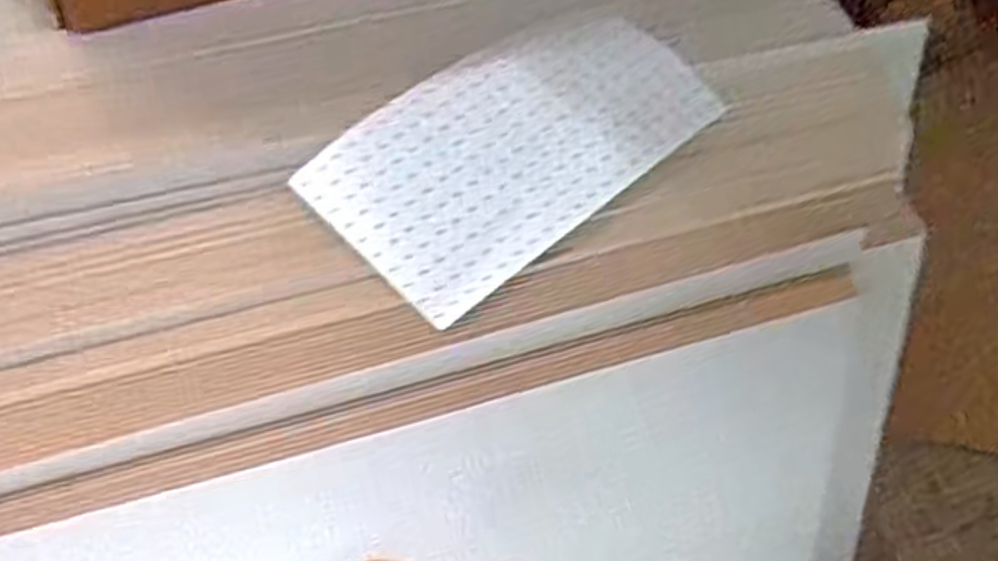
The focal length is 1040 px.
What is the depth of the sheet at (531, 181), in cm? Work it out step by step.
Endpoints: (360, 259), (652, 33)
Physical size ≈ 20.7 cm
Size in pixels = √((652 - 360)² + (259 - 33)²) = 369 px
Distance from the camera = focal length · physical size / size in pixels = 1040 · 20.7 / 369 = 58.3 cm
